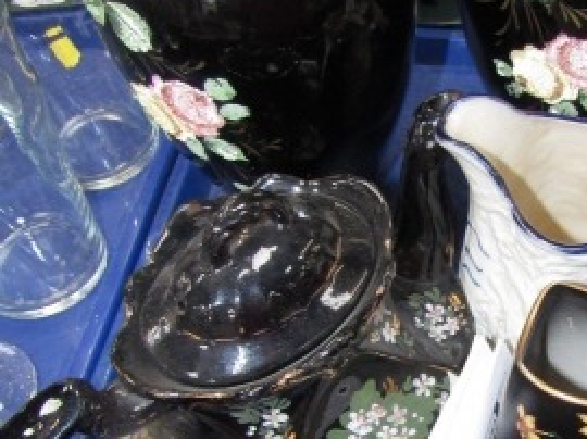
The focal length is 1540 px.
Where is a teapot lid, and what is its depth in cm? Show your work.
Position in the image: (255, 285)
Endpoints: (116, 366), (388, 209)
Apparent size = sqrt((388 - 116)^2 + (366 - 209)^2) = 314 px
True size ≈ 13.9 cm
Distance from the camera = focal length * true size / apparent size = 1540 * 13.9 / 314 = 68.2 cm
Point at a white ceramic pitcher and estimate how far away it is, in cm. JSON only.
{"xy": [579, 203], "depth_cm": 79.7}
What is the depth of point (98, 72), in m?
1.056
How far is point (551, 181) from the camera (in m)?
0.793
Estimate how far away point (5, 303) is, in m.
0.921
